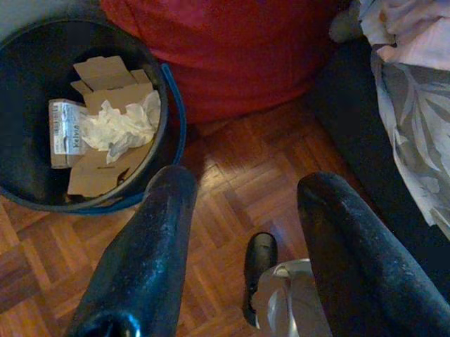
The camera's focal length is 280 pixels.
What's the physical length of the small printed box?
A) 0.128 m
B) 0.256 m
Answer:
A) 0.128 m
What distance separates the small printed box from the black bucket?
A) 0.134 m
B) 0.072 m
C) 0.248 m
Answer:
C) 0.248 m
